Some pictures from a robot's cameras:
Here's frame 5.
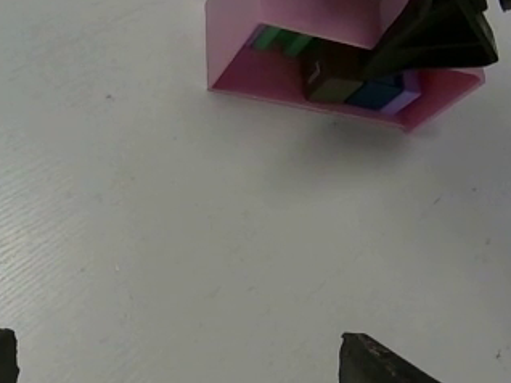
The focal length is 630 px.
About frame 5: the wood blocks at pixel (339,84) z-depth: 44.2 cm.
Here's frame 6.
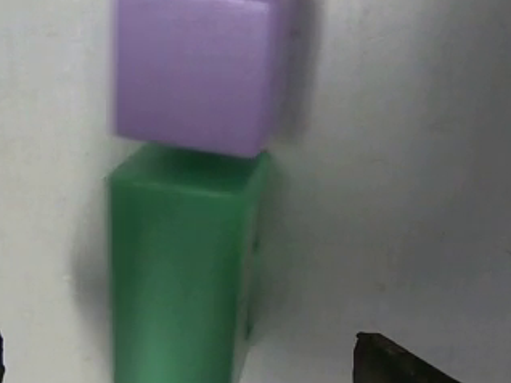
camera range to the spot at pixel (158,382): 14.7 cm.
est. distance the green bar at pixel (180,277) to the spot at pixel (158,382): 3.1 cm.
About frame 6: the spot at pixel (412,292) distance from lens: 15.8 cm.
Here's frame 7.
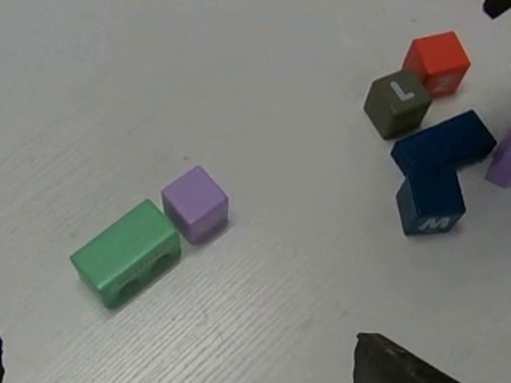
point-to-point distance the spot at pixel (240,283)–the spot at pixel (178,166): 9.1 cm.
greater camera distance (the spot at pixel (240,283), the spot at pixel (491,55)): The spot at pixel (491,55).
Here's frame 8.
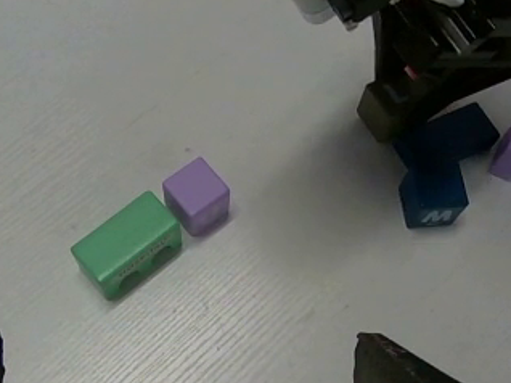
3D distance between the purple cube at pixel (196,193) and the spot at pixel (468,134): 18.0 cm.
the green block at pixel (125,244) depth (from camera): 35.8 cm.
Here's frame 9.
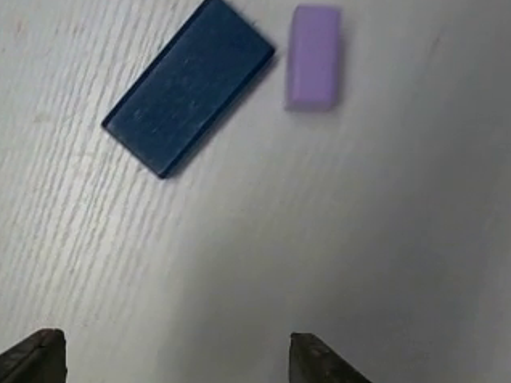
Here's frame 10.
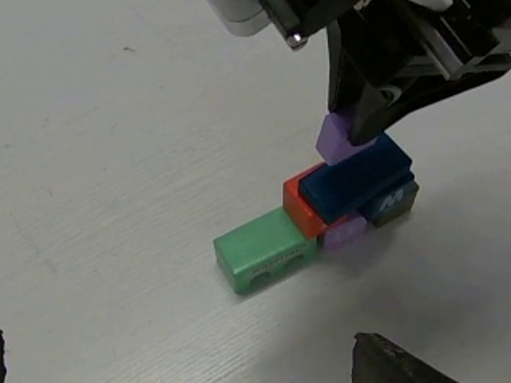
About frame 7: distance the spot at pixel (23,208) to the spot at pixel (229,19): 20.3 cm.
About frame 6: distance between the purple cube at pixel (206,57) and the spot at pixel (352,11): 3.8 cm.
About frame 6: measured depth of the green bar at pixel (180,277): 13.4 cm.
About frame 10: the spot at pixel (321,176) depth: 36.9 cm.
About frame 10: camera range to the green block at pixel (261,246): 39.8 cm.
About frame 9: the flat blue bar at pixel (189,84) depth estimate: 22.2 cm.
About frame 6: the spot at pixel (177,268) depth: 13.4 cm.
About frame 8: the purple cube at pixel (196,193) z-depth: 37.4 cm.
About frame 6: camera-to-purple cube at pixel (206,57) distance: 11.5 cm.
